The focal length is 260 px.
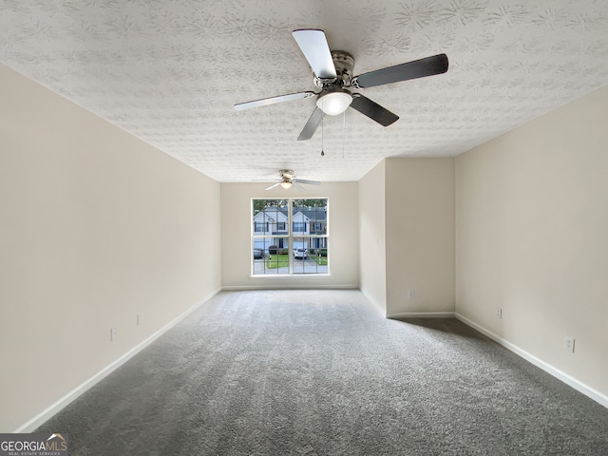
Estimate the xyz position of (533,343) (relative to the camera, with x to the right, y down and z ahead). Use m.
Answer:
(2.28, 1.15, 2.62)

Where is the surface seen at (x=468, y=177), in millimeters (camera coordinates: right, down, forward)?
(2280, -703, 3639)

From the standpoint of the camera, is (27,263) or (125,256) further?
(125,256)

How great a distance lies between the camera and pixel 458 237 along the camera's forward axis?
3.90 meters

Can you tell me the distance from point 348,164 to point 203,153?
226cm

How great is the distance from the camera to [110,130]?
2.55m

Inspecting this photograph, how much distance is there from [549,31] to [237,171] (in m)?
4.18

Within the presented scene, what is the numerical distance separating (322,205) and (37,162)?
4894 mm

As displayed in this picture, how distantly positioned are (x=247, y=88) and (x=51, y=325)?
7.36 feet

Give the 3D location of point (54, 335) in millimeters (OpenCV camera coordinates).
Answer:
(-1840, 796, 1941)

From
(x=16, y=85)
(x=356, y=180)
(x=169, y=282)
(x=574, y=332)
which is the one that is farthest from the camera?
(x=356, y=180)

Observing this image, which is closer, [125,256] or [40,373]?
[40,373]

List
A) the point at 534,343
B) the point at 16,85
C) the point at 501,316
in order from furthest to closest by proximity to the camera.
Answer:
the point at 501,316, the point at 534,343, the point at 16,85

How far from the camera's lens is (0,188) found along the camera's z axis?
161 centimetres

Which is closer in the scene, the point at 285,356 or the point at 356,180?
the point at 285,356

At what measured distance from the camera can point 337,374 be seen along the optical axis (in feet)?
8.02

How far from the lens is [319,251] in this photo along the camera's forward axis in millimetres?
6227

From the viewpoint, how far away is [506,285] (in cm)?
298

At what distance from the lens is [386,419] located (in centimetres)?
187

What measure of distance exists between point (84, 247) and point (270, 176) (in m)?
3.36

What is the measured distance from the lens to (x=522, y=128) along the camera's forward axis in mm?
2719

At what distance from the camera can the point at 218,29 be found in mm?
1376

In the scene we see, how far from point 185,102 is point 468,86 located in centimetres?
220
